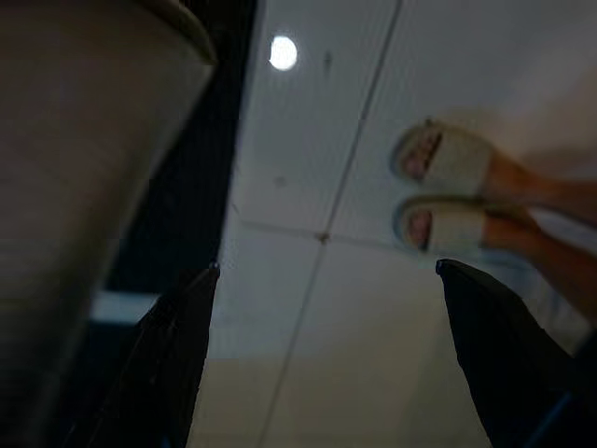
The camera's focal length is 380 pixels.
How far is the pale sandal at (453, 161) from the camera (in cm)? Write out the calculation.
True span ≈ 16.6 cm
Opposite edges: (399, 141), (486, 174)
Apparent span = √((486 − 399)² + (174 − 141)²) = 93 px
Distance = focal length × true span ÷ apparent span = 380 × 16.6 ÷ 93 = 67.8 cm
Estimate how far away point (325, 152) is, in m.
0.647
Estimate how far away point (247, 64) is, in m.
0.562
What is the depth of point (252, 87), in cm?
57.7
